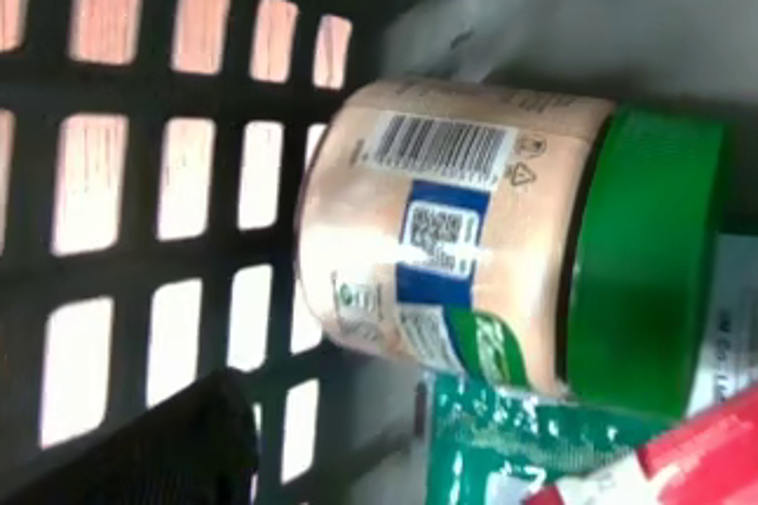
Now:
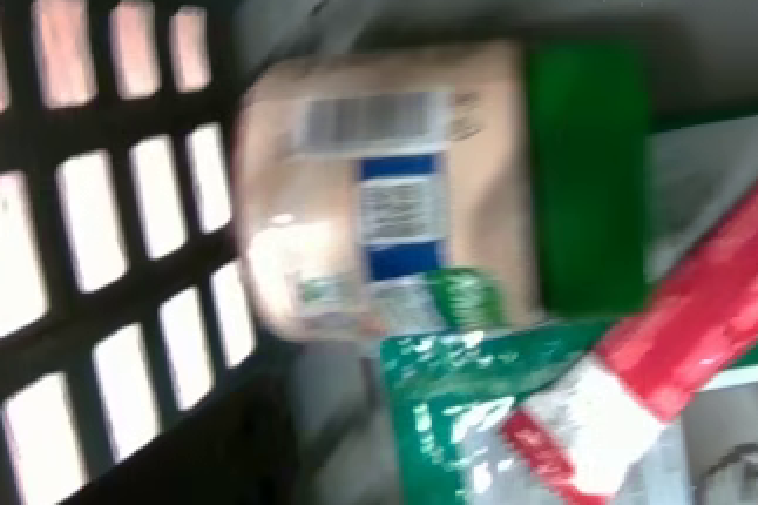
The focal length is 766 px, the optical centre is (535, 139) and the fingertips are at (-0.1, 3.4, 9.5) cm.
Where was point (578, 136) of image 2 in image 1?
[630, 211]
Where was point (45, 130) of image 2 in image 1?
[167, 89]
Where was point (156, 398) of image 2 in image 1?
[201, 354]
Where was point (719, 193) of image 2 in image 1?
out of view
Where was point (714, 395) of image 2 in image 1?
out of view
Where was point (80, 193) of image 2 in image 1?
[183, 152]
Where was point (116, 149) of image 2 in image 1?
[225, 121]
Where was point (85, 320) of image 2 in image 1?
[150, 262]
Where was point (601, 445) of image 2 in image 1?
out of view
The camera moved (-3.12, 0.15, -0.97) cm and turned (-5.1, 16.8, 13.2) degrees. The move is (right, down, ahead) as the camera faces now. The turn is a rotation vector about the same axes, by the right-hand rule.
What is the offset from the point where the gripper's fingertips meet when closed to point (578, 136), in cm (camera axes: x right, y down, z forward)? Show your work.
In image 1: (630, 211)
Lens distortion: small
Without the rotation = (630, 211) rotated by (5.1, -16.8, -13.2) degrees = (412, 145)
Shift in x = 412 - 578 = -166 px
Pixels from centre = 412 - 535 = -123 px
Depth = (focal length · move right - pixels from centre · move ahead) / shift = (766 · (-3.12) - (-123) · (-0.97)) / (-166) = (-2389.92 - 119.31) / (-166) = -2509.23 / (-166) = 15.1 cm
Right of the camera = (x - centre x) · depth / focal length = (578 - 535) · 15.1 / 766 = 0.8 cm
Down from the camera = (y - centre y) · depth / focal length = (136 - 139) · 15.1 / 766 = -0.1 cm
Offset = (right, down, depth) - fingertips = (0.8, -0.1, 15.1) - (-0.1, 3.4, 9.5) = (0.9, -3.5, 5.6) cm
If I closed now, would that point be between the fingertips? no
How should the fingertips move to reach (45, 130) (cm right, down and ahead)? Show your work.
In image 1: (167, 89)
Lens distortion: small
Without the rotation = (167, 89) rotated by (5.1, -16.8, -13.2) degrees = (-179, 137)
Shift in x = -179 - 45 = -224 px
Pixels from centre = -179 - 535 = -714 px
Depth = (focal length · move right - pixels from centre · move ahead) / shift = (766 · (-3.12) - (-714) · (-0.97)) / (-224) = (-2389.92 - 692.58) / (-224) = -3082.5 / (-224) = 13.8 cm
Right of the camera = (x - centre x) · depth / focal length = (45 - 535) · 13.8 / 766 = -8.8 cm
Down from the camera = (y - centre y) · depth / focal length = (130 - 139) · 13.8 / 766 = -0.2 cm
Offset = (right, down, depth) - fingertips = (-8.8, -0.2, 13.8) - (-0.1, 3.4, 9.5) = (-8.7, -3.6, 4.3) cm
If I closed now, would that point be between the fingertips? no
